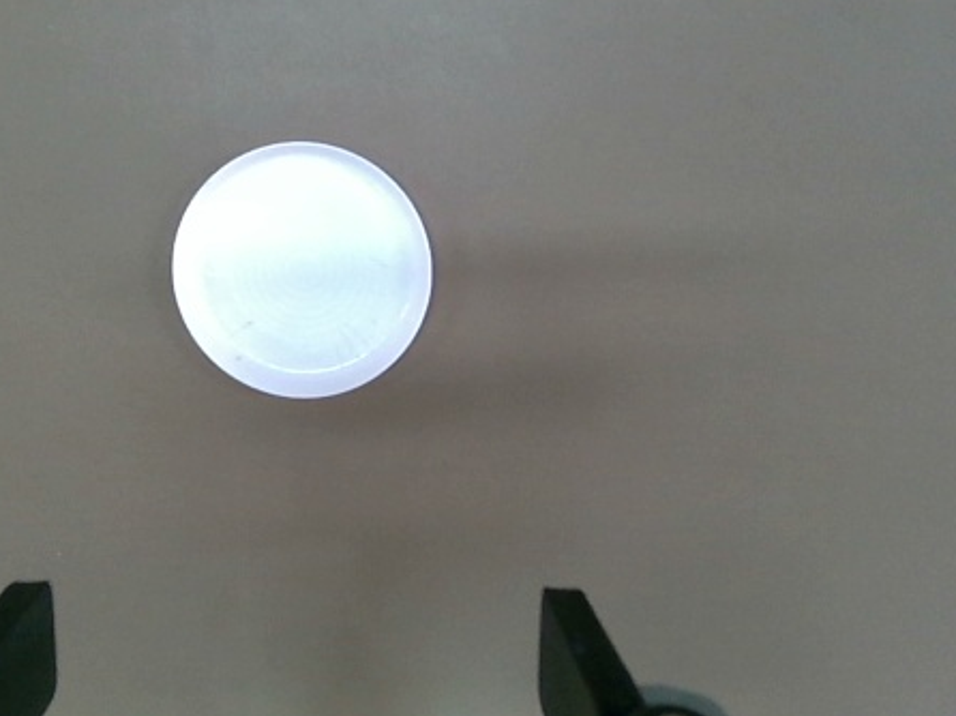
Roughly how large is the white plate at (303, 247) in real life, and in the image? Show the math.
Physical size ≈ 18.5 cm
Opposite edges: (174, 270), (431, 270)
Apparent size = 431 - 174 = 257 px
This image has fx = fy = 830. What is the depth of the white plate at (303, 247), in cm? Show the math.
Depth = focal length * physical size / apparent size = 830 * 18.5 / 257 = 59.7 cm
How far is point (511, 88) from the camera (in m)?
0.574
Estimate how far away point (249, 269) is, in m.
0.605
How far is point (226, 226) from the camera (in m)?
0.598
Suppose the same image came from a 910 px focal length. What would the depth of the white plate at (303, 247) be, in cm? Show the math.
Depth = focal length * physical size / apparent size = 910 * 18.5 / 257 = 65.5 cm
